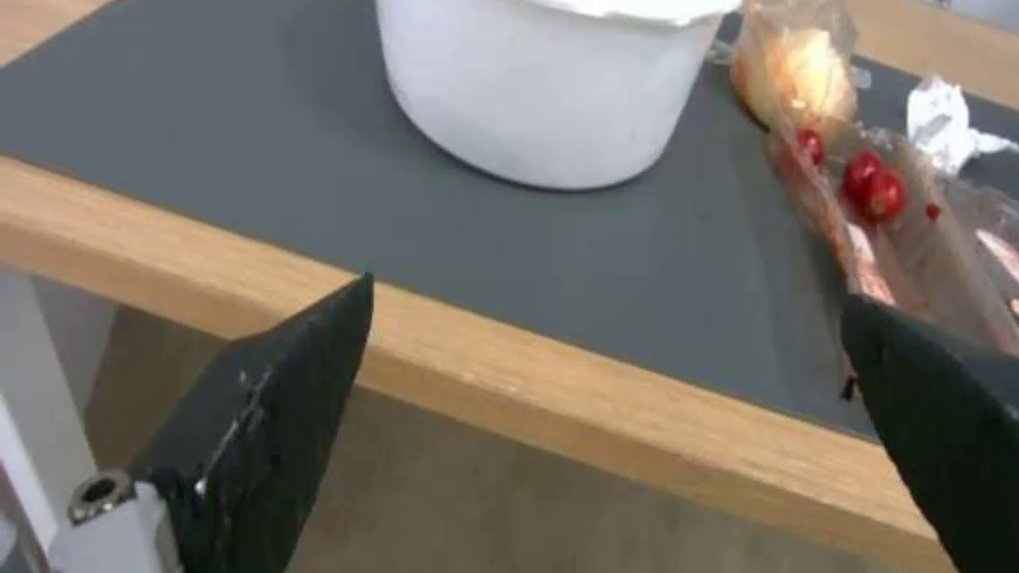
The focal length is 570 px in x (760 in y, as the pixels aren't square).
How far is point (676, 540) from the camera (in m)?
1.092
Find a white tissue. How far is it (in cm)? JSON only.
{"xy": [942, 131], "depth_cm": 40.4}
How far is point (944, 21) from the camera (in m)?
0.682
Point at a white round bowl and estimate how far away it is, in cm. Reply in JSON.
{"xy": [551, 12], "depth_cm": 24.2}
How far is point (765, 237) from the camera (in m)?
0.335
